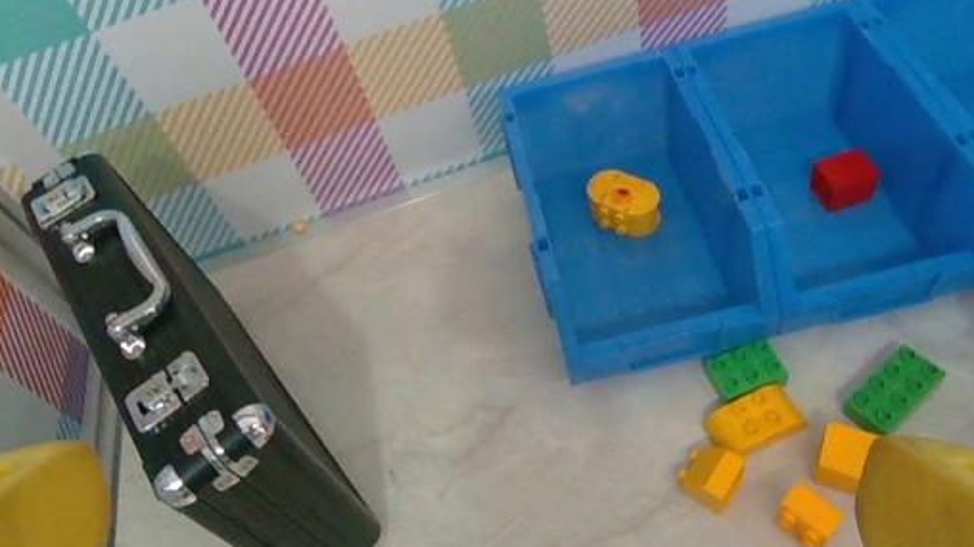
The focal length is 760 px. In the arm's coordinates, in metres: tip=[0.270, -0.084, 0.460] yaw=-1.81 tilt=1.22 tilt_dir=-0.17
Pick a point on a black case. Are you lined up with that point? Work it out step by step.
Black case: at (236, 457)
Going straight down, the gripper lands: below the picture
Error right in the picture ~ -0.168 m
Error up in the picture ~ 0.123 m
Picture right, in the arm's axes = (cos(yaw), sin(yaw)) = (cos(-1.81), sin(-1.81)) = (-0.237, -0.972)
Picture up, in the arm's axes = (-sin(yaw), cos(yaw)) = (0.972, -0.237)
Move = error right * picture right + error up * picture up = -0.168 * (-0.237, -0.972) + 0.123 * (0.972, -0.237) = (0.159, 0.134) m
Target = tip + move = (0.270, -0.084) + (0.159, 0.134) = (0.429, 0.050) m
Length of the move = sqrt(0.159**2 + 0.134**2) = 0.208 m
Lined up (within 0.02 m)? 0.208 >= 0.02, so no
